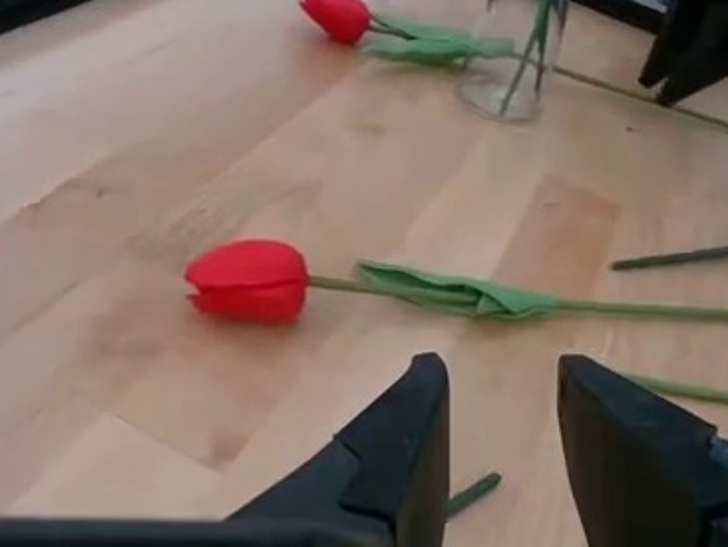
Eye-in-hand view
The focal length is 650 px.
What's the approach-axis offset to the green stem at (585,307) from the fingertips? 19.6 centimetres
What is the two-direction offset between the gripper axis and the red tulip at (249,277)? left by 8.4 centimetres, down by 2.6 centimetres
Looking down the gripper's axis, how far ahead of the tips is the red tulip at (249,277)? 13.4 centimetres
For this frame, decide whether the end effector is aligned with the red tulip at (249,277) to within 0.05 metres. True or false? false
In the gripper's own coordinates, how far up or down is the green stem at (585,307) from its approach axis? down by 6.3 centimetres
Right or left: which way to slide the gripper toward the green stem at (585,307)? right
